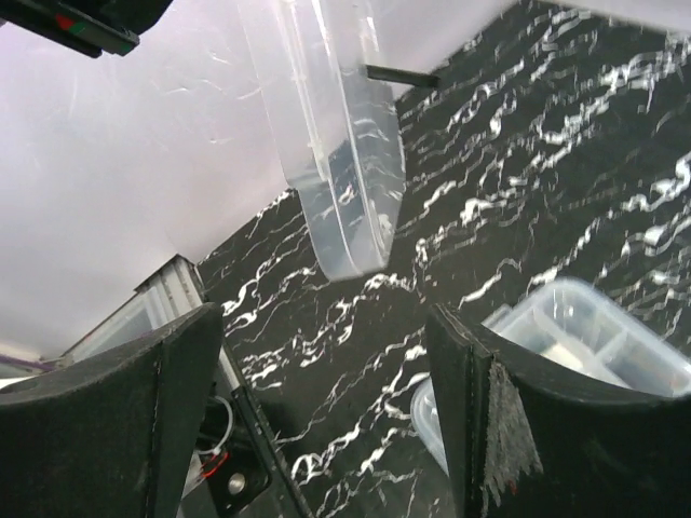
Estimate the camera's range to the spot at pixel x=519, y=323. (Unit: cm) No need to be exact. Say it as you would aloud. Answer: Thirty-one centimetres
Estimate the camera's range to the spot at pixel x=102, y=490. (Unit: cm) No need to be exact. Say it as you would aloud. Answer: Seven centimetres
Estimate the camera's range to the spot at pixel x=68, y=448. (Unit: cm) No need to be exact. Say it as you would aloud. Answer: Six centimetres
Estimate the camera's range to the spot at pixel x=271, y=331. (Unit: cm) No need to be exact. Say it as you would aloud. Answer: Fifty-six centimetres
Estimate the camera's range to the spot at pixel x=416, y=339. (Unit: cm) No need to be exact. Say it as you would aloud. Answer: Forty-seven centimetres
